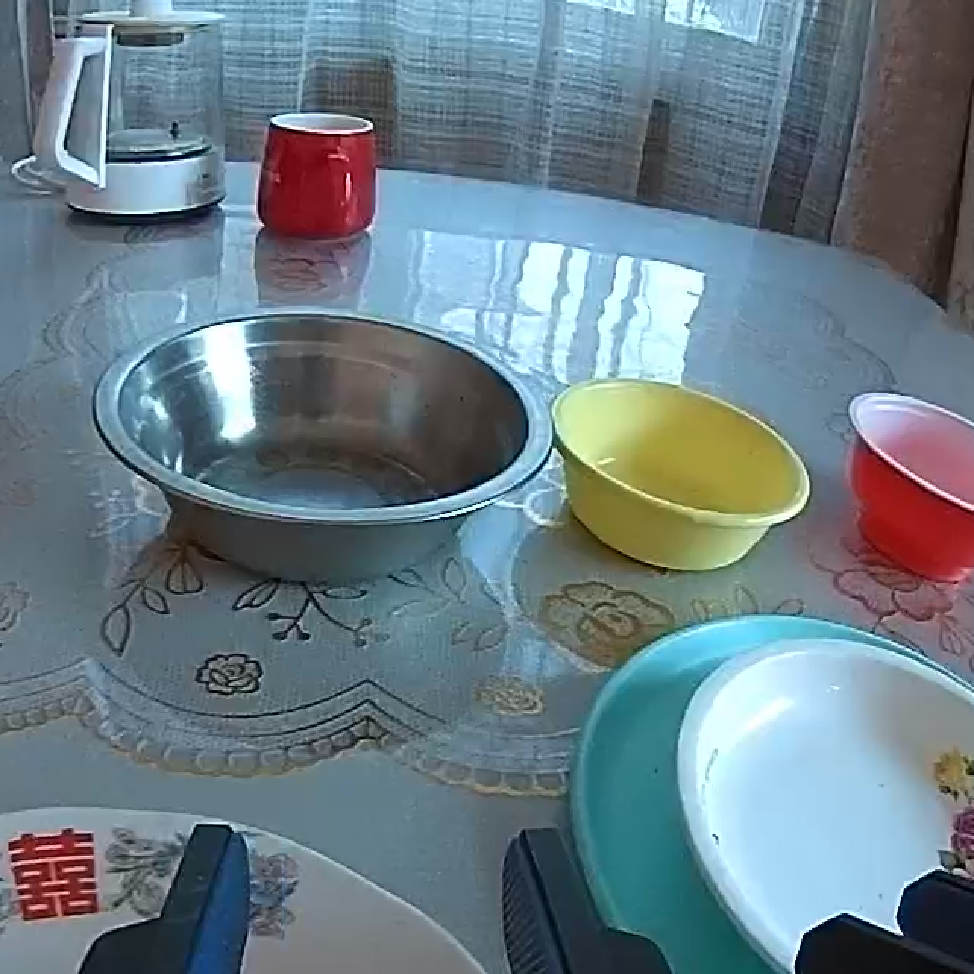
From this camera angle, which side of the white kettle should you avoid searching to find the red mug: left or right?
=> left
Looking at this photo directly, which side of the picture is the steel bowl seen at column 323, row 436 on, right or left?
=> left
